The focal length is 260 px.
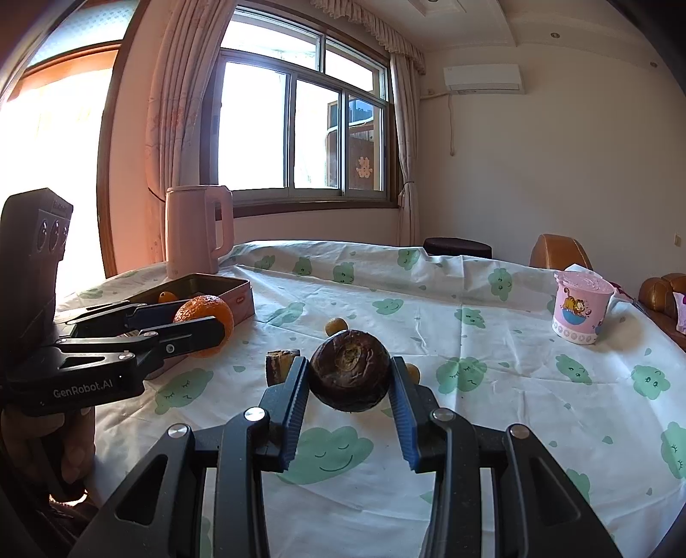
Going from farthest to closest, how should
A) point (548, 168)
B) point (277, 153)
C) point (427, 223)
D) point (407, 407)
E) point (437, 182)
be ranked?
point (427, 223) > point (437, 182) > point (548, 168) > point (277, 153) > point (407, 407)

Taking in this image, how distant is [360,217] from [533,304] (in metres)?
1.827

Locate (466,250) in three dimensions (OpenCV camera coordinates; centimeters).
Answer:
(93.2, -35.4, 187.2)

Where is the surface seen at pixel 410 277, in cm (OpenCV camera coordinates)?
(11.1, -3.1, 44.8)

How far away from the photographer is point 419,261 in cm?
46.0

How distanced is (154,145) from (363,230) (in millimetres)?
1670

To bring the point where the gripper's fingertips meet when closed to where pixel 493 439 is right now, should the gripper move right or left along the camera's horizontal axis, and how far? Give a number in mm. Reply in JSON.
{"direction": "right", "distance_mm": 45}

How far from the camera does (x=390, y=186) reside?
2311 millimetres

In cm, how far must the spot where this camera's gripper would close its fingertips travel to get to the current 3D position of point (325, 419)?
8.2

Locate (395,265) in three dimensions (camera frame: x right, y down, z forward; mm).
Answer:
(91, -55, 474)

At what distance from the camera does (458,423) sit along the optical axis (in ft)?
0.232

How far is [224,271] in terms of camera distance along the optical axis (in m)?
0.574

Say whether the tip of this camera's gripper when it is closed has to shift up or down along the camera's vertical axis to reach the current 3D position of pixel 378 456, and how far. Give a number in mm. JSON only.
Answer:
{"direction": "down", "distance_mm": 70}

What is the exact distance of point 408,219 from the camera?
2348 millimetres

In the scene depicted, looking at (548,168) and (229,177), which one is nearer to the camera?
(229,177)

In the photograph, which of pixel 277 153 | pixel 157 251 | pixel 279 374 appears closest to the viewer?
pixel 279 374

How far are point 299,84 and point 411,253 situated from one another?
173.1 centimetres

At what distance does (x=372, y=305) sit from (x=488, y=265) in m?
0.230

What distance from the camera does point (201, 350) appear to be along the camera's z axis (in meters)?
0.136

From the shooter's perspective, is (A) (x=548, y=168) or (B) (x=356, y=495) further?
(A) (x=548, y=168)

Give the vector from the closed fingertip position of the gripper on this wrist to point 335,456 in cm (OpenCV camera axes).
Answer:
(-0.8, 7.0, 2.3)

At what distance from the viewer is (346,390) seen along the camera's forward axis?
101 millimetres

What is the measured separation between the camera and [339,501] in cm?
11.8

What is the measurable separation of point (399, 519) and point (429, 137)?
2.880m

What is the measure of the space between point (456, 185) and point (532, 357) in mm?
2456

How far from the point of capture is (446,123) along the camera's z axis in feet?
6.831
